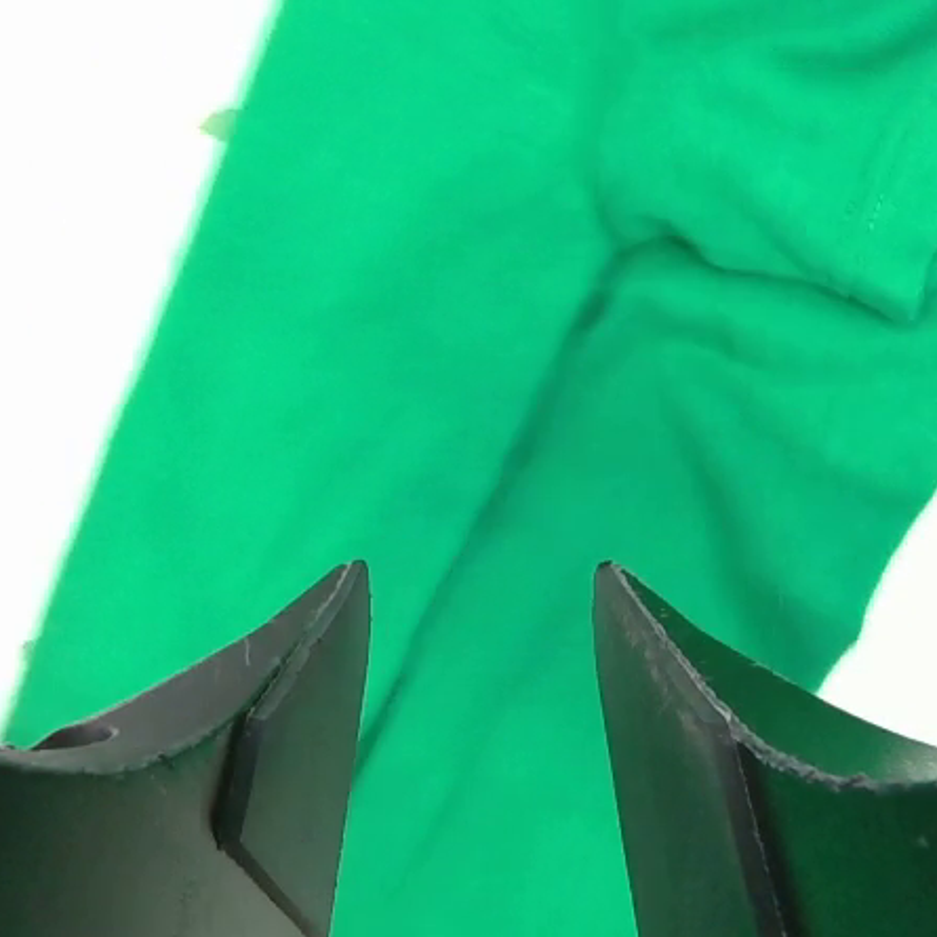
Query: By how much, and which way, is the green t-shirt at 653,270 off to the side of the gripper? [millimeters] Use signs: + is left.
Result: -45
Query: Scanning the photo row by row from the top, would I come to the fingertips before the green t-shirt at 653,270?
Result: no
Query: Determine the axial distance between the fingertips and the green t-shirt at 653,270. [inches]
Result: 3.9
